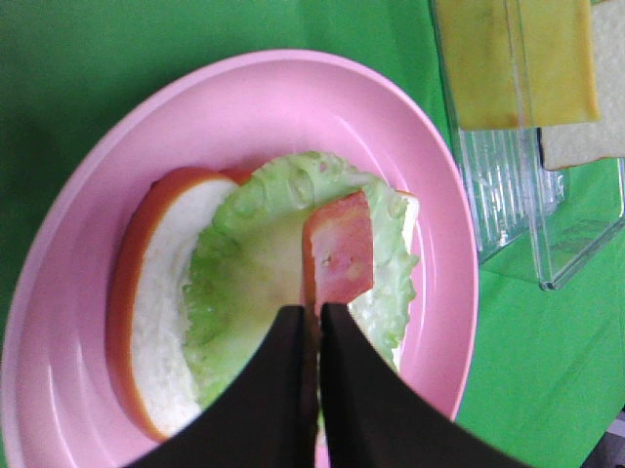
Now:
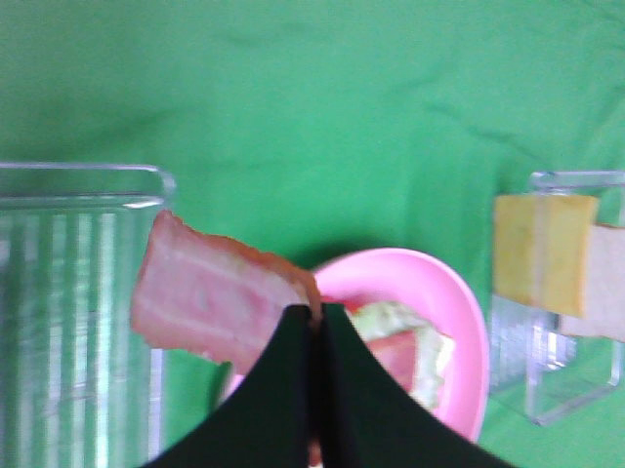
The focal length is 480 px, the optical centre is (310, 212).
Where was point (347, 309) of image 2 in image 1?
[231, 178]
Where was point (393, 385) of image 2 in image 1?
on the gripper
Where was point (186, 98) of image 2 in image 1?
out of view
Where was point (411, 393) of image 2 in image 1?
[372, 288]
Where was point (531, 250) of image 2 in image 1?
[503, 40]
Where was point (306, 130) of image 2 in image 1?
out of view
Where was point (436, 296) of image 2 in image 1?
[379, 138]
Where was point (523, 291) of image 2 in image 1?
[501, 107]
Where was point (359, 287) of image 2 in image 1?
[248, 139]
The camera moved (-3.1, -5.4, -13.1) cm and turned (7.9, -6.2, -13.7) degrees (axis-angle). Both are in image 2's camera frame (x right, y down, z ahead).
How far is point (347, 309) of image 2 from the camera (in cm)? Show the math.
In image 1: (231, 178)
Lens distortion: small
With the camera's turn undone = (231, 178) rotated by (-7.9, 6.2, 13.7) degrees = (286, 232)
Disparity in y = 232 - 309 = -77 px
Pixels from centre = 232 - 212 = 20 px
Depth = (focal length * move down - pixels from centre * move ahead) / disparity = (480 * (-5.4) - 20 * (-13.1)) / (-77) = (-2592 - (-262)) / (-77) = -2330 / (-77) = 30.3 cm
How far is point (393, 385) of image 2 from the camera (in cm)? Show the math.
In image 1: it moves with the camera, so can't triangulate
Depth: about 8.1 cm
